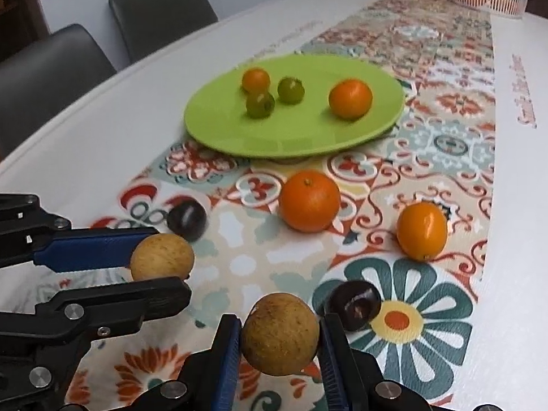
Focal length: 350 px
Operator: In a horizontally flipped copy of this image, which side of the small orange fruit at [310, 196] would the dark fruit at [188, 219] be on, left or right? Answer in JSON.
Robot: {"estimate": "right"}
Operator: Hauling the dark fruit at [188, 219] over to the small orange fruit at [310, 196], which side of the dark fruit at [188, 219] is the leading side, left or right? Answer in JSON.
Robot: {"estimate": "right"}
